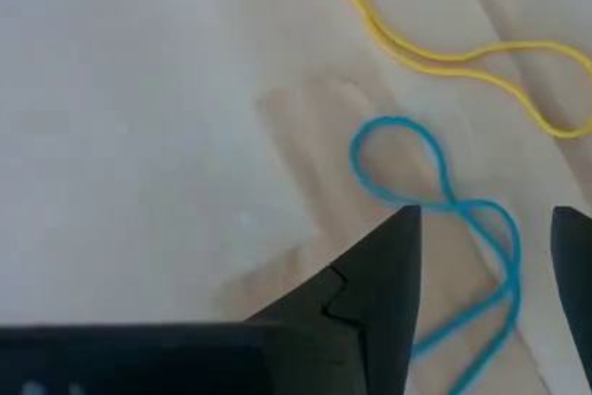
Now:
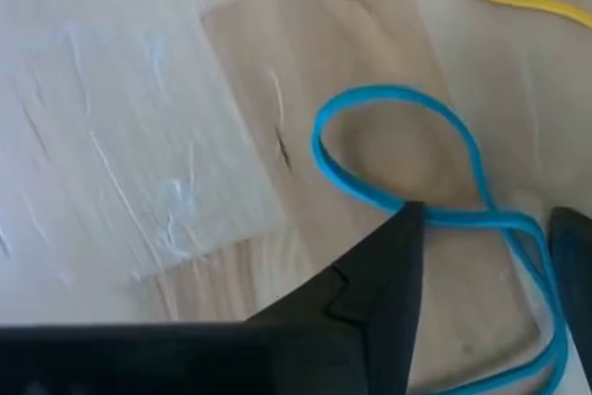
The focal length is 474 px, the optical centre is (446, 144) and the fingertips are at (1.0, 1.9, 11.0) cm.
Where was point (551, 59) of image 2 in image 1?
[475, 103]
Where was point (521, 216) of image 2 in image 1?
[474, 201]
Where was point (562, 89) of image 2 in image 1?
[485, 120]
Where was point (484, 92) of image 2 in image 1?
[438, 128]
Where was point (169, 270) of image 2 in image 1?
[241, 277]
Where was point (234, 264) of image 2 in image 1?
[286, 267]
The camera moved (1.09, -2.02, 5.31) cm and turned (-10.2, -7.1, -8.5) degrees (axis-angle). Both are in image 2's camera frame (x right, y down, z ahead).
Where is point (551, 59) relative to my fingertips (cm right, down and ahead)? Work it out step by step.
Match in image 1: (475, 103)
Lens distortion: small
With the camera's turn undone = (475, 103) rotated by (10.2, 7.1, 8.5) degrees = (549, 24)
Shift in y = 24 - 59 = -35 px
Pixels from centre = 24 - 144 = -120 px
Depth = (focal length * move down - pixels from centre * move ahead) / shift = (474 * (-2.02) - (-120) * 5.31) / (-35) = (-957.48 - (-637.2)) / (-35) = -320.28 / (-35) = 9.2 cm
Right of the camera = (x - centre x) * depth / focal length = (551 - 446) * 9.2 / 474 = 2.0 cm
Down from the camera = (y - centre y) * depth / focal length = (59 - 144) * 9.2 / 474 = -1.6 cm
From the fingertips = (right, down, depth) - fingertips = (2.0, -1.6, 9.2) - (1.0, 1.9, 11.0) = (1.0, -3.5, -1.8) cm
Would the fingertips close on that exact spot? no
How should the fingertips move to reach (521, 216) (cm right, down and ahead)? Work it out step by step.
Match in image 1: (474, 201)
Lens distortion: small
With the camera's turn undone = (474, 201) rotated by (10.2, 7.1, 8.5) degrees = (531, 125)
Shift in y = 125 - 216 = -91 px
Pixels from centre = 125 - 144 = -19 px
Depth = (focal length * move down - pixels from centre * move ahead) / shift = (474 * (-2.02) - (-19) * 5.31) / (-91) = (-957.48 - (-100.89)) / (-91) = -856.59 / (-91) = 9.4 cm
Right of the camera = (x - centre x) * depth / focal length = (521 - 446) * 9.4 / 474 = 1.5 cm
Down from the camera = (y - centre y) * depth / focal length = (216 - 144) * 9.4 / 474 = 1.4 cm
From the fingertips = (right, down, depth) - fingertips = (1.5, 1.4, 9.4) - (1.0, 1.9, 11.0) = (0.5, -0.5, -1.6) cm
Would the fingertips close on that exact spot? yes
